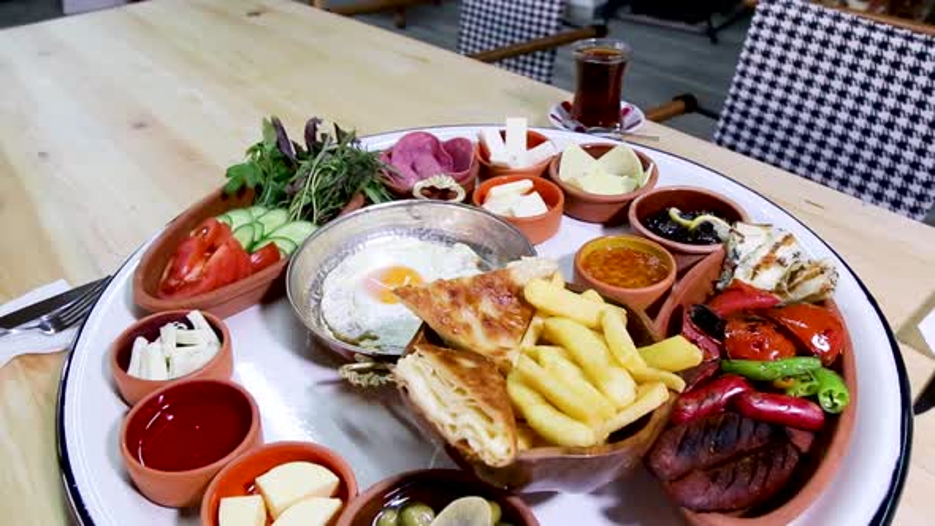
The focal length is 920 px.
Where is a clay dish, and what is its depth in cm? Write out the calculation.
Location: (568, 460)
Edge pixels: (457, 463), (666, 419)
Size in pixels = sqrt((666 - 457)^2 + (463 - 419)^2) = 214 px
True size: about 12.0 cm
Depth = focal length * true size / size in pixels = 920 * 12.0 / 214 = 51.6 cm
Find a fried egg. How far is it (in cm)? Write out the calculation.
Location: (376, 284)
Edge pixels: (327, 323), (465, 244)
Size in pixels = sqrt((465 - 327)^2 + (323 - 244)^2) = 159 px
True size: about 12.4 cm
Depth = focal length * true size / size in pixels = 920 * 12.4 / 159 = 71.7 cm
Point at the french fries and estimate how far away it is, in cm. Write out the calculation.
Location: (585, 368)
Edge pixels: (526, 330), (648, 412)
Size in pixels = sqrt((648 - 526)^2 + (412 - 330)^2) = 147 px
True size: about 8.6 cm
Depth = focal length * true size / size in pixels = 920 * 8.6 / 147 = 53.8 cm
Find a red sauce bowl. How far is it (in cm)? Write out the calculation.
Location: (187, 438)
Edge pixels: (130, 477), (249, 395)
Size in pixels = sqrt((249 - 130)^2 + (477 - 395)^2) = 145 px
True size: about 9.0 cm
Depth = focal length * true size / size in pixels = 920 * 9.0 / 145 = 57.1 cm
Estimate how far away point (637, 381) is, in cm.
54.3
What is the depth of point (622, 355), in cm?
54.4
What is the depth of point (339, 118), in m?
1.040
